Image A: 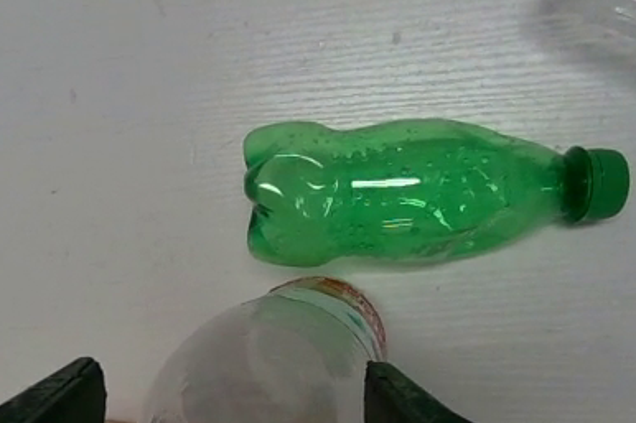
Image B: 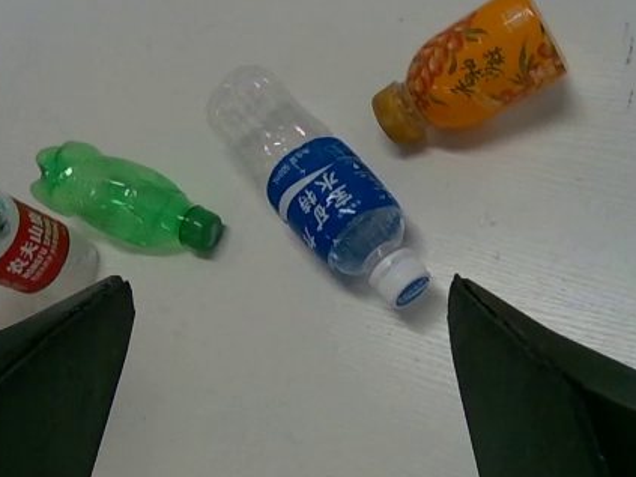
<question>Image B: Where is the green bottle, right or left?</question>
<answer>left</answer>
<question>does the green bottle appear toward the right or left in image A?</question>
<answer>right</answer>
